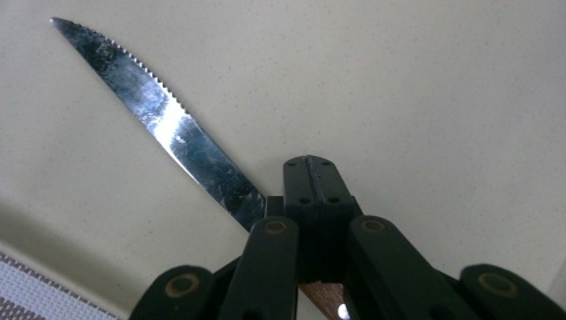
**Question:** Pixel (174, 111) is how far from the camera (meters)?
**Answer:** about 0.118 metres

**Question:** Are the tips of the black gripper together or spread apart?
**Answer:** Together

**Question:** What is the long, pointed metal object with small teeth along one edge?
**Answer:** It is a serrated knife.

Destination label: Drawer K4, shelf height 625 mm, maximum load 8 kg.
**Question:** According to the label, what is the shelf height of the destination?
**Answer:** 625 mm

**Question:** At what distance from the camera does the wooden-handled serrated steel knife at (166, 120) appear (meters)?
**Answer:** about 0.118 metres

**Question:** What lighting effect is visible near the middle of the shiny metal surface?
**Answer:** A bright reflection

